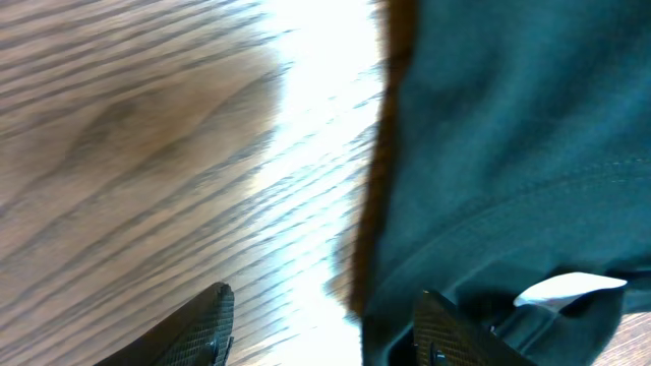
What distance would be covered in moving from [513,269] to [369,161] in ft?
0.311

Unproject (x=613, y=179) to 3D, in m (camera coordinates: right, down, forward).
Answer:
(0.135, -0.002, 0.153)

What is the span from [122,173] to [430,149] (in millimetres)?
117

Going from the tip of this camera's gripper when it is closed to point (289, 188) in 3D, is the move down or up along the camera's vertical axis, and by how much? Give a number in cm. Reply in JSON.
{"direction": "up", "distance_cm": 3.2}

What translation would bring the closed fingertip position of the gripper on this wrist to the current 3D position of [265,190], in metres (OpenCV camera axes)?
(-0.023, -0.031, 0.037)

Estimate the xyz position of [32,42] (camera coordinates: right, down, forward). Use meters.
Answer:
(-0.090, -0.043, 0.100)

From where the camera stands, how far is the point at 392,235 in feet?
0.463

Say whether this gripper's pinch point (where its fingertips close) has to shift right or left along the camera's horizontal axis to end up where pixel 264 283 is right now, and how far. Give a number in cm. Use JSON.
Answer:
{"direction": "left", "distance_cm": 2.6}

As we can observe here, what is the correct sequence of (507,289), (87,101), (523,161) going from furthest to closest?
(507,289), (523,161), (87,101)

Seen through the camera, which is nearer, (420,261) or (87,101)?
(87,101)

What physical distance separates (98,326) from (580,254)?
0.229 meters

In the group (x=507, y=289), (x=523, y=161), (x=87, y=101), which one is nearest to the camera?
(x=87, y=101)

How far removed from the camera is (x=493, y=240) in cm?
15.1

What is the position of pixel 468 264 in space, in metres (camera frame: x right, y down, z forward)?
(0.065, 0.037, 0.151)

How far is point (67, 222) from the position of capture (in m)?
0.119

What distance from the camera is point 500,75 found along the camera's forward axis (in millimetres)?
127

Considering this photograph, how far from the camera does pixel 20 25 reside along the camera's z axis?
0.099 m

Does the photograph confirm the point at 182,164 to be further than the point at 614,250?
No

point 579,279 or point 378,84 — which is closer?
point 378,84

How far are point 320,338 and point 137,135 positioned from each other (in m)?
0.123

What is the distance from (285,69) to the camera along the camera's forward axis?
0.392 feet

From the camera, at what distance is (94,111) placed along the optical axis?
0.110 m

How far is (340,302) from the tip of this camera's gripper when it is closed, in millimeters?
68

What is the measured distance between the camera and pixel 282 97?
0.122 m

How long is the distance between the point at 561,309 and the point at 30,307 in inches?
9.69

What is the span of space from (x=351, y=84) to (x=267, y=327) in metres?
0.115

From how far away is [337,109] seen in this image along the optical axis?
128mm
